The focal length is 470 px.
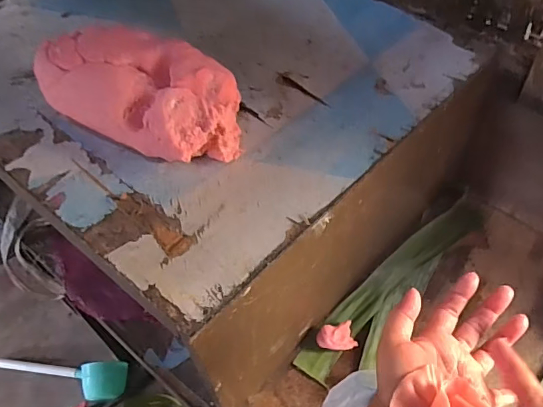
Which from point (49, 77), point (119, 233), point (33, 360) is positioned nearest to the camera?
point (119, 233)

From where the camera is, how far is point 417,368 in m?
0.299

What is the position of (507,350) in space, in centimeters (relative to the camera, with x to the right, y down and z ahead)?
(16.5, 10.2, 30.1)

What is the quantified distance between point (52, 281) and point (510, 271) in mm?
733

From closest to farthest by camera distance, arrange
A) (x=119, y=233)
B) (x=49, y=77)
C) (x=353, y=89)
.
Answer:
1. (x=119, y=233)
2. (x=49, y=77)
3. (x=353, y=89)

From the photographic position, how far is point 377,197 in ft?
1.749

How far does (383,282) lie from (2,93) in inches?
20.75

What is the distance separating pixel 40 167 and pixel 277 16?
0.373 m

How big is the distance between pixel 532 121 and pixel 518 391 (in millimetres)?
456

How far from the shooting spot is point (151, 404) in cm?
114.3

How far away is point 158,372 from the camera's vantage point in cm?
59.6

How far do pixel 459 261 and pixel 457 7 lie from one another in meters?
0.443

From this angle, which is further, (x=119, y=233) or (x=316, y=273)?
(x=316, y=273)

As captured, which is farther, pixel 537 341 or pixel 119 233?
pixel 537 341

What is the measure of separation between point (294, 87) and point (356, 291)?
11.23 inches

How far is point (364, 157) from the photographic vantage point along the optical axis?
48.7cm

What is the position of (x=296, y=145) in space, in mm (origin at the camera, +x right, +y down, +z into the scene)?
(29, -59, 509)

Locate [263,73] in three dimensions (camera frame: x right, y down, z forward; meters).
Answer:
(-0.006, -0.154, 0.593)

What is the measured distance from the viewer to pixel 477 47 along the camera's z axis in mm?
598

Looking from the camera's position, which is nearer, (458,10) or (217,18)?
(217,18)

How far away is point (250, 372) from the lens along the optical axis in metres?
0.518

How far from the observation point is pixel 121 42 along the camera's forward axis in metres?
0.492

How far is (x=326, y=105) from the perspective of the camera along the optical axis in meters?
0.552
